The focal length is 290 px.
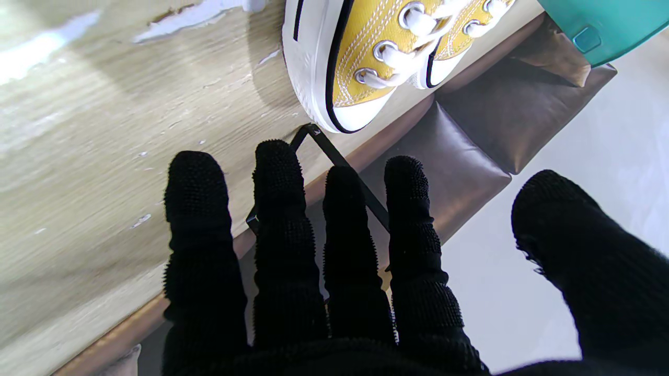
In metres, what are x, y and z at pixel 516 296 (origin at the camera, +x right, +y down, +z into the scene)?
(0.279, 0.177, 0.453)

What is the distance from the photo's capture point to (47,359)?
11.99 inches

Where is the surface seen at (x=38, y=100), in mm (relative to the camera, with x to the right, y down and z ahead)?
(-102, -29, 95)

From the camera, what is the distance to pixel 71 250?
0.583 feet

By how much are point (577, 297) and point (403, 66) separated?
0.400 feet

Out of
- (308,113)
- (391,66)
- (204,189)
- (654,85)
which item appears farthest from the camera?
(654,85)

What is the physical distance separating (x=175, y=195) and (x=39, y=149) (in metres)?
0.078

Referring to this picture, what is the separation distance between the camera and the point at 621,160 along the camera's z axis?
0.515 meters

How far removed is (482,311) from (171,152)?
47.9cm

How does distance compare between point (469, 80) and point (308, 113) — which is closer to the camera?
point (308, 113)

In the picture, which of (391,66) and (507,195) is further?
(507,195)

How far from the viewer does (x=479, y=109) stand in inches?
21.05

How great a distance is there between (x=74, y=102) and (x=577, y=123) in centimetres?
69.9

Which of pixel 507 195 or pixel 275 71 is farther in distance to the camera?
pixel 507 195

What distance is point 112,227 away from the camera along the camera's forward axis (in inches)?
7.39

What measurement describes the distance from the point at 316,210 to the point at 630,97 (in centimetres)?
65.2

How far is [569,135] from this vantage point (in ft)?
1.730

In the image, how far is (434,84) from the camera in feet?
0.839

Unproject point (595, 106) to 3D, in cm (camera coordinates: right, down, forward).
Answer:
(49.1, -15.3, 54.6)

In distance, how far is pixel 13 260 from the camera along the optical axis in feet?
0.486

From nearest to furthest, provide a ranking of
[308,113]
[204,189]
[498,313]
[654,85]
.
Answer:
[204,189], [308,113], [498,313], [654,85]

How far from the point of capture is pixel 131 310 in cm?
37.9

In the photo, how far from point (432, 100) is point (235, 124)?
0.428 metres
